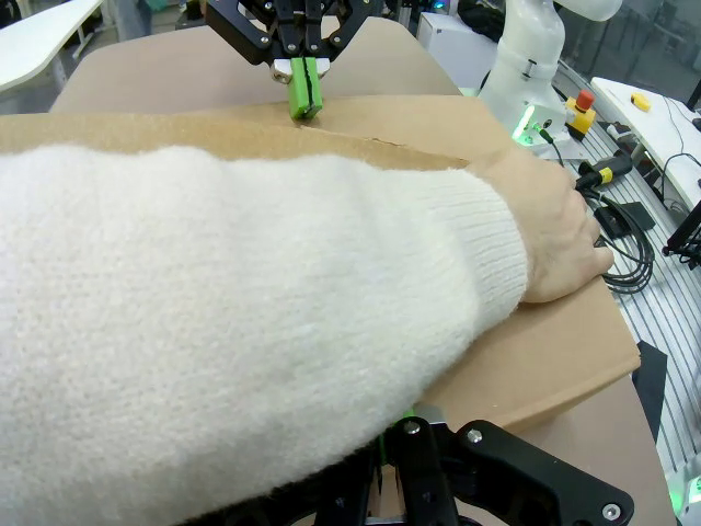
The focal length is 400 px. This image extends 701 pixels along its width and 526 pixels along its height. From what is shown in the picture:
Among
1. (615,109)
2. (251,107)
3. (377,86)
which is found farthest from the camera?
(615,109)

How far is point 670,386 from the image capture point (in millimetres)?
430

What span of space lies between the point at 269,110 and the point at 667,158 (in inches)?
34.16

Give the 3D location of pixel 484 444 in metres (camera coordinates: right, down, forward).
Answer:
(0.035, 0.045, 0.090)

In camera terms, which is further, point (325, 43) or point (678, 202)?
point (678, 202)

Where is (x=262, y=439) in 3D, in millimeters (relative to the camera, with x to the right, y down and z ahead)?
(-17, 34, 72)

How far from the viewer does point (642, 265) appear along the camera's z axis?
529 mm

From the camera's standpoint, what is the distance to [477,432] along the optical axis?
0.10 m

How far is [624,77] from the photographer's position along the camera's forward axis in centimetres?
215.7

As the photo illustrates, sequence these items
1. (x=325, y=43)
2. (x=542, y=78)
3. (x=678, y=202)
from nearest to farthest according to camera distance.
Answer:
1. (x=325, y=43)
2. (x=542, y=78)
3. (x=678, y=202)

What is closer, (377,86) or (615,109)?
(377,86)

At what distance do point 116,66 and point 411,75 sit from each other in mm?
463

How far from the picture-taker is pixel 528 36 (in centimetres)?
52.7

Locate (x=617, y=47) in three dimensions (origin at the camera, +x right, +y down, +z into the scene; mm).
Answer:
(1997, -1633, 2131)

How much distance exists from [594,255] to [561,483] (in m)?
0.17

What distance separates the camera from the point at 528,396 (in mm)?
167

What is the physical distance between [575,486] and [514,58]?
0.68 m

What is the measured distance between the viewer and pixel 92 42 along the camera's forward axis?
249.3 cm

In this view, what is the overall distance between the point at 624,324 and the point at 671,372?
0.43 meters

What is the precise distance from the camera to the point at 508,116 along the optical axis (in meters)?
0.64

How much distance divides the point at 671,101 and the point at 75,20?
171.0cm

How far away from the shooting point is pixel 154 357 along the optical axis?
0.199 ft
